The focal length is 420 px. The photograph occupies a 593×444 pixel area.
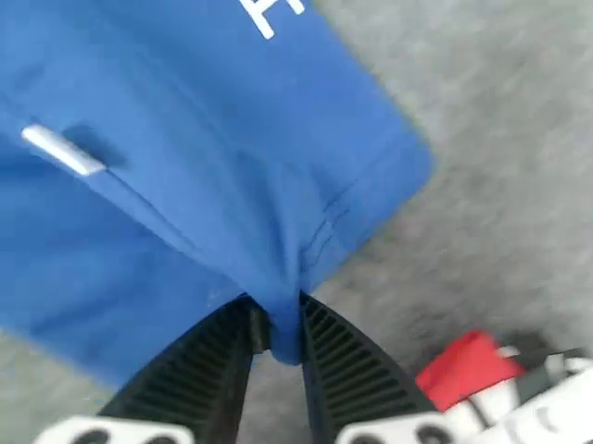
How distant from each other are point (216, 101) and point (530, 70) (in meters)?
0.14

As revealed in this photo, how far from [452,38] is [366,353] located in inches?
5.73

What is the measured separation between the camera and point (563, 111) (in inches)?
8.00

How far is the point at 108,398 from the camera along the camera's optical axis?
0.19 meters

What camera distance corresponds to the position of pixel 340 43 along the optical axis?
0.17 metres

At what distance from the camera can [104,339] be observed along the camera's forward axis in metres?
0.16

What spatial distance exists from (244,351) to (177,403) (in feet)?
0.10

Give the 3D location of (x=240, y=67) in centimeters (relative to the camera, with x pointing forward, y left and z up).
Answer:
(15.2, 2.4, 5.6)

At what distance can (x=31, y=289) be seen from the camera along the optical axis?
151 millimetres

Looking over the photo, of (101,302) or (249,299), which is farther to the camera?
(101,302)

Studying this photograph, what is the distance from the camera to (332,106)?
0.536 feet

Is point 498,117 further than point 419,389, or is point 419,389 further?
point 498,117

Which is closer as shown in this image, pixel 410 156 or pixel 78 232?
pixel 78 232

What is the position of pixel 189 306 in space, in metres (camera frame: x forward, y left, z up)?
(0.165, 0.046, -0.033)

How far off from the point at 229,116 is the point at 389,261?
10.2cm

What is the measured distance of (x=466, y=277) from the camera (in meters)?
0.21

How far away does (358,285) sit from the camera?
20.2cm
